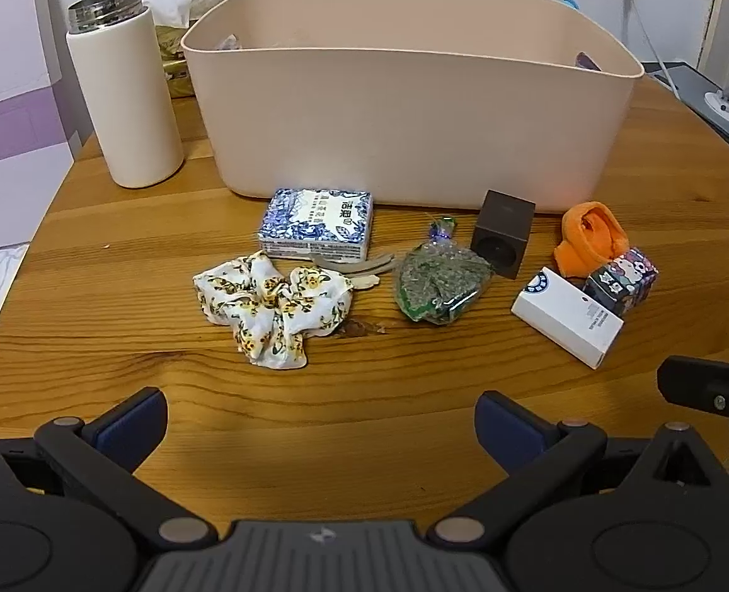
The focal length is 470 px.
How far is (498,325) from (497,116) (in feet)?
0.37

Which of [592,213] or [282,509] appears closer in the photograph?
[282,509]

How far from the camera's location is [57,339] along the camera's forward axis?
0.766 ft

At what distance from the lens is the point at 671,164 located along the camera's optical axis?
1.209ft

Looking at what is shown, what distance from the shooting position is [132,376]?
221 mm

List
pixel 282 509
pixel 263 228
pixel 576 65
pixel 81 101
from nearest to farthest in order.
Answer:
pixel 282 509 < pixel 263 228 < pixel 576 65 < pixel 81 101

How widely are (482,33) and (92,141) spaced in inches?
14.99

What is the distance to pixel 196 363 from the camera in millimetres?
228

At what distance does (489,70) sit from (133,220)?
0.25 meters

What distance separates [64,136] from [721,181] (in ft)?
2.63

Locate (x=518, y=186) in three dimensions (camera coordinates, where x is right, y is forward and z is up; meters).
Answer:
(0.097, 0.277, 0.067)

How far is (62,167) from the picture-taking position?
0.56 m

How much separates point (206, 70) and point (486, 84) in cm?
15.0

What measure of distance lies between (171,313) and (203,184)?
122 mm

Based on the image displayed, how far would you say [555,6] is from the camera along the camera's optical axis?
327 mm

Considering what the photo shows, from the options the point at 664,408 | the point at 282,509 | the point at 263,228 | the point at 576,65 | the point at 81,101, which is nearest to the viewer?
the point at 282,509

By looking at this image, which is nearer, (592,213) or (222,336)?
(222,336)

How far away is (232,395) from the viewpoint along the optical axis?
217mm

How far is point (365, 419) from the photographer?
8.32 inches

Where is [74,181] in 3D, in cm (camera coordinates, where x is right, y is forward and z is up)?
(-24.7, 33.9, 9.8)

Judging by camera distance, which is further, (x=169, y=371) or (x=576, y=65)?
(x=576, y=65)

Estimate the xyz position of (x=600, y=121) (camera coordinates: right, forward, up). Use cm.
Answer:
(13.8, 23.5, 9.8)

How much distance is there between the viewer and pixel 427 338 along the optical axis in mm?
241
